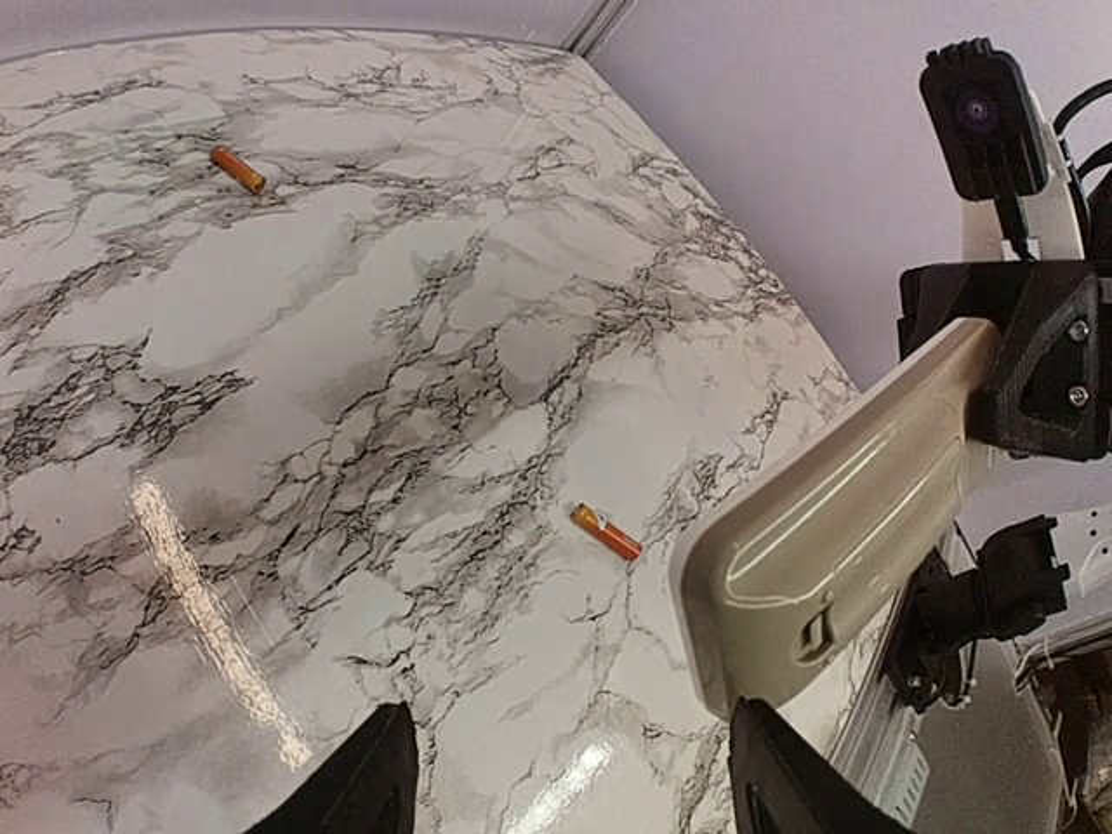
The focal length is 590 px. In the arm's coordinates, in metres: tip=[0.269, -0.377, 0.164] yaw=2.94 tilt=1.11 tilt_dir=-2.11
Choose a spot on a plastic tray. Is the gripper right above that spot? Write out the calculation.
Plastic tray: at (852, 504)
Where the gripper would land: (364, 746)
Gap right in the image ≈ 0.037 m
Gap up in the image ≈ 0.036 m
Image right, in the arm's axes = (cos(yaw), sin(yaw)) = (cos(2.94), sin(2.94)) = (-0.980, 0.200)
Image up, in the arm's axes = (-sin(yaw), cos(yaw)) = (-0.200, -0.980)
Move = gap right · image right + gap up · image up = 0.037 · (-0.980, 0.200) + 0.036 · (-0.200, -0.980) = (-0.043, -0.028) m
Goal = tip + move = (0.269, -0.377) + (-0.043, -0.028) = (0.226, -0.405) m
Length of the move = √((-0.043)² + (-0.028)²) = 0.051 m
Lined up (within 0.02 m)? 0.051 ≥ 0.02, so no
